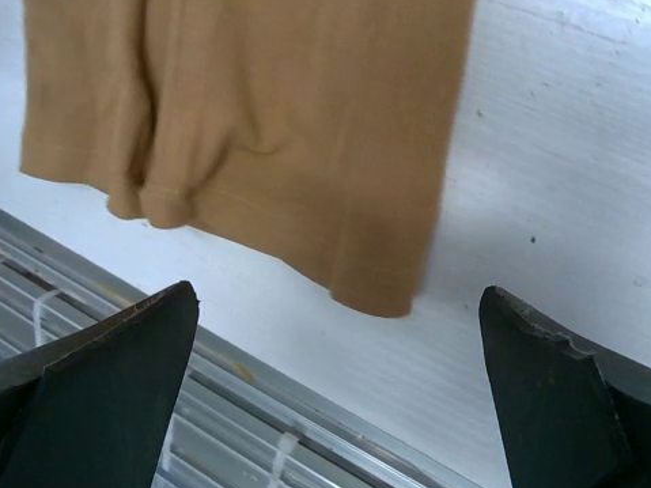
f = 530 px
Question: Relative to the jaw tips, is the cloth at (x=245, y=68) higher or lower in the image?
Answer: The cloth at (x=245, y=68) is higher in the image.

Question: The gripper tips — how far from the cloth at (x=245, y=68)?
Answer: Around 9.1 centimetres to the cloth at (x=245, y=68).

